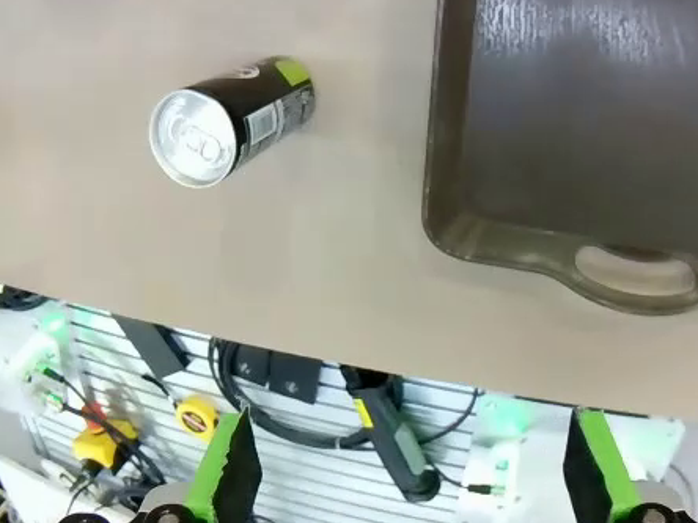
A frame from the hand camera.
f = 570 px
Which is farther away in this picture, the spot at column 257, row 16 or the can near column 227, row 124? -> the spot at column 257, row 16
Compute the depth of the spot at column 99, row 486 in camera coordinates. -> 886 mm
From where this photo was taken, how far away is the spot at column 360, row 74? -> 356 mm
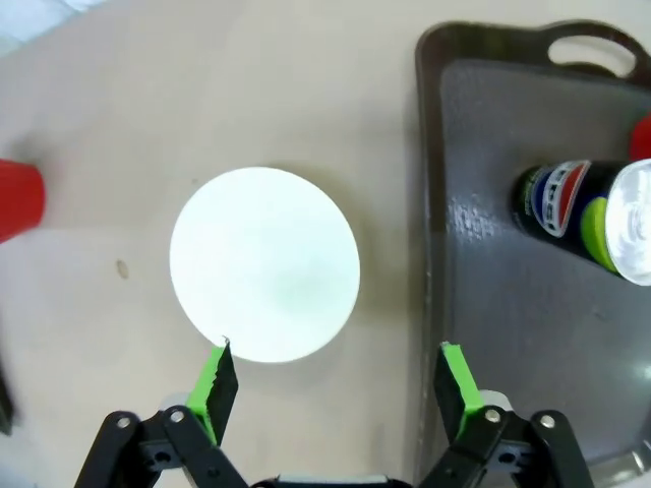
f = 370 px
Compute the depth of the bowl near column 265, row 264 in camera coordinates. -> 207 mm
From where this photo was taken, how far away is the spot at column 632, row 368? -> 237 mm
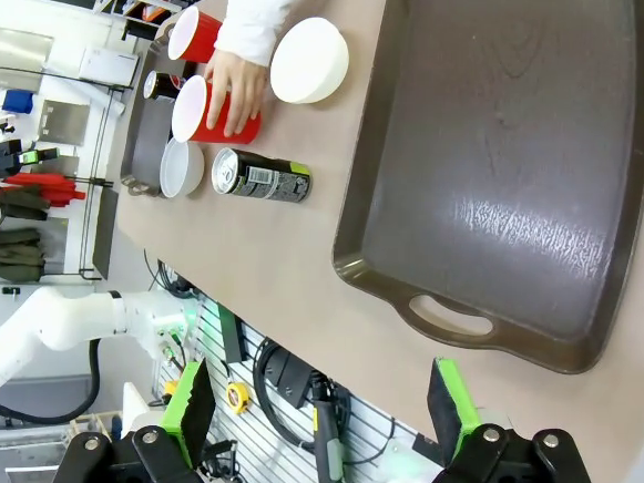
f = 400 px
Compute the depth of the brown tray near column 510, row 147 in camera coordinates. -> 325 mm
From where this photo was taken, how far away is the white bowl near column 309, row 60? -> 446 mm
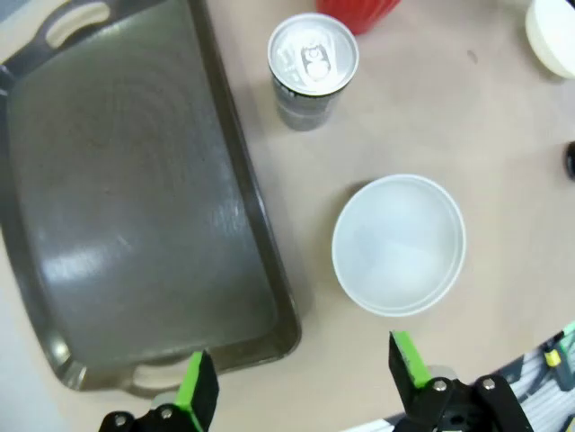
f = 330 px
Compute the depth of the can near column 314, row 67 in camera coordinates. -> 161 mm
From where this photo was taken, how far away is the white bowl near column 400, row 244? -> 265 mm
